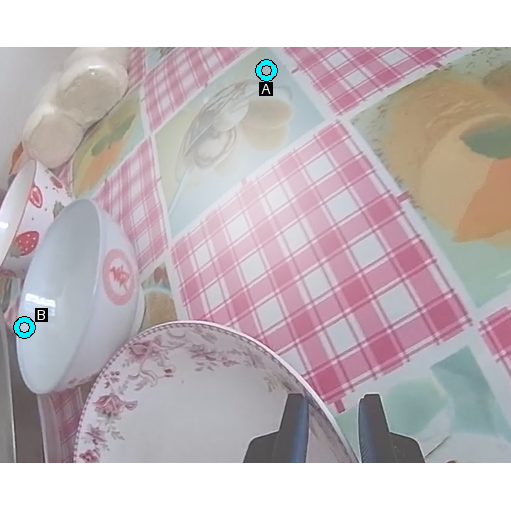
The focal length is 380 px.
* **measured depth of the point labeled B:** 0.222 m.
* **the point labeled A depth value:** 0.242 m.
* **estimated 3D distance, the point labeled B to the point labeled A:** 0.237 m.
